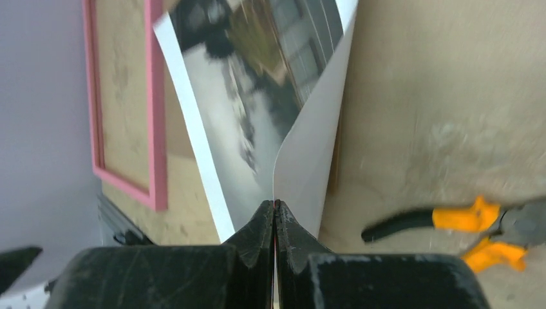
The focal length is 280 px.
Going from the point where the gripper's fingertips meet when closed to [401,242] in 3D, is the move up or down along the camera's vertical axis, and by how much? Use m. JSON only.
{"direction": "down", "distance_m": 0.038}

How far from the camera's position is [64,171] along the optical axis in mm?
656

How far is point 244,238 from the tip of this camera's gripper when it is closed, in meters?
0.059

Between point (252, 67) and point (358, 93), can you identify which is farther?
point (252, 67)

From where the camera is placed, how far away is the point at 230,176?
0.343 meters

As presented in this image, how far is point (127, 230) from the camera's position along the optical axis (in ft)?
2.015

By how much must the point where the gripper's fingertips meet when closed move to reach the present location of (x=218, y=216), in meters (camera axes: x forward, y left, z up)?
(0.221, 0.077, -0.051)

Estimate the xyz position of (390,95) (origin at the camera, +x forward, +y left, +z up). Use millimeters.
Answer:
(207, -83, 47)

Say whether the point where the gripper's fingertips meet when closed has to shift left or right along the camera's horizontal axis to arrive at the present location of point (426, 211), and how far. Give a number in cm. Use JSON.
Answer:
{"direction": "right", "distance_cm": 10.4}

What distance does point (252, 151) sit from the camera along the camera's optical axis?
310 millimetres

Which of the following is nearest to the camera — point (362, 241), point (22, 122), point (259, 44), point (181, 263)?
point (181, 263)

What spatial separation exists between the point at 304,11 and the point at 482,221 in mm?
209

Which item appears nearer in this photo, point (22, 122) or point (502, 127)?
point (502, 127)

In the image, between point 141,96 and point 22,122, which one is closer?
point 141,96

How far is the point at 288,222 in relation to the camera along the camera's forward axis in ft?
0.347

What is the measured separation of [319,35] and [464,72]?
0.381ft

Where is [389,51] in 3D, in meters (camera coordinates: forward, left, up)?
(0.204, -0.082, 0.079)

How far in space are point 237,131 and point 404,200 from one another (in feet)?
0.632

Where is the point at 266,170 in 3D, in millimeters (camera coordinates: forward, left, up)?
(299, 13, -13)

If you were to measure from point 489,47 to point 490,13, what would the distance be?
1.9 cm

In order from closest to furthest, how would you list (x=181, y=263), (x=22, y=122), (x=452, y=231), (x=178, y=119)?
(x=181, y=263)
(x=452, y=231)
(x=178, y=119)
(x=22, y=122)

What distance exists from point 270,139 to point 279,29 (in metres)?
0.106

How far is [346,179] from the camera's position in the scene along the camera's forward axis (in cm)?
23.8

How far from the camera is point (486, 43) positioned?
16.6cm

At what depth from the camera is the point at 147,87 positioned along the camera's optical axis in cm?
43.4

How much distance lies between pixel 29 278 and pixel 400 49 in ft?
2.933

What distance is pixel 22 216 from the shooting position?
61.9 cm
